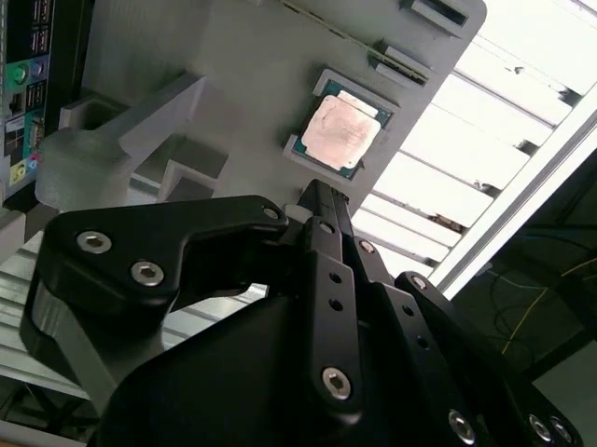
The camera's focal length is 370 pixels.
Prompt: Need depth of the cpu at 342,133 from the camera. I need it in inches.
Response: 9.7 inches.

Prompt: Check: the point at 217,368 nearer than 2 inches to camera? (Y/N)
Response: N.

Prompt: What is the Euclidean distance between the point at 448,62 and the cpu at 342,133, in inches?
Response: 3.1 inches.

Prompt: Camera-to-point at 418,109 range, in inches?
Response: 9.8 inches.

Prompt: What's the distance from my viewpoint to the point at 182,69, in inches?
Response: 9.6 inches.

Prompt: Looking at this photo, what's the depth of the point at 578,176, in inches?
Response: 42.0 inches.

Prompt: What's the distance from my viewpoint to the point at 184,253, in inches?
Response: 3.5 inches.

